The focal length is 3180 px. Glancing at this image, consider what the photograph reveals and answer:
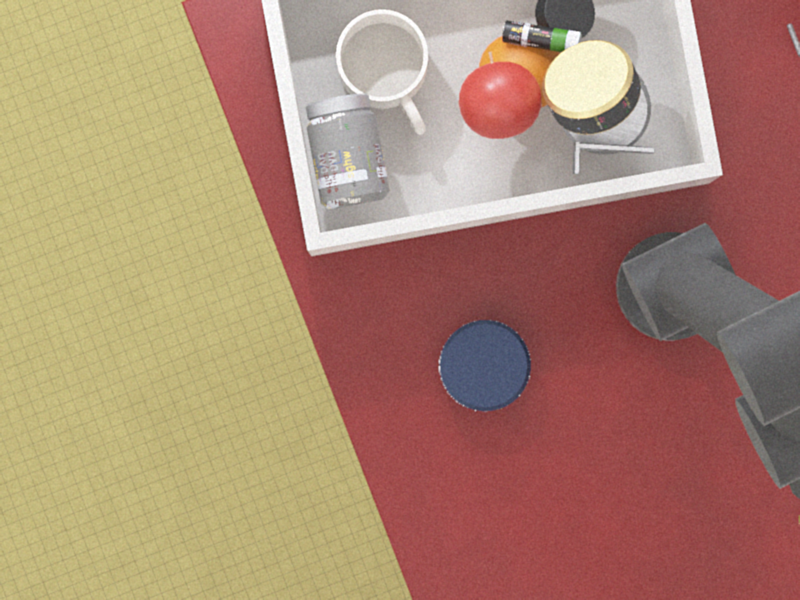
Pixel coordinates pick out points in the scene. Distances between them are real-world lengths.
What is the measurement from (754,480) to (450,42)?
1.641ft

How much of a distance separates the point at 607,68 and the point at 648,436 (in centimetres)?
36.3

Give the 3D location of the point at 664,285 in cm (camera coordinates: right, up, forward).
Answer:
(23.0, 1.3, 275.7)

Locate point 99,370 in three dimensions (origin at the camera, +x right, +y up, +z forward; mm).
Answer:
(-367, -86, 3882)

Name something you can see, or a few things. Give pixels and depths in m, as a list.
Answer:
- can (591,87): 2.845 m
- battery (539,36): 2.892 m

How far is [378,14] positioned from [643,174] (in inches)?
11.24

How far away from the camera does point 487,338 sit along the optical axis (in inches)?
116.00

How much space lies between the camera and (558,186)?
298.2 centimetres

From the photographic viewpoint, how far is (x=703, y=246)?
110.58 inches

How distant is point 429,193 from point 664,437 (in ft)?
1.042

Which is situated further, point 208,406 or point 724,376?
point 208,406

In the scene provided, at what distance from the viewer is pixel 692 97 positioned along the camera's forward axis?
2871 millimetres

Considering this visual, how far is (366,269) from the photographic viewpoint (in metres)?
2.983

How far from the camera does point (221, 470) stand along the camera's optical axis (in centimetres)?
387.9

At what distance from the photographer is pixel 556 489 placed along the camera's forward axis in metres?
2.977

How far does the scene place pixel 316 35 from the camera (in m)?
2.986

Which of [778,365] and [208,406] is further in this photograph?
[208,406]

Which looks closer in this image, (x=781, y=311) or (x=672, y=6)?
(x=781, y=311)
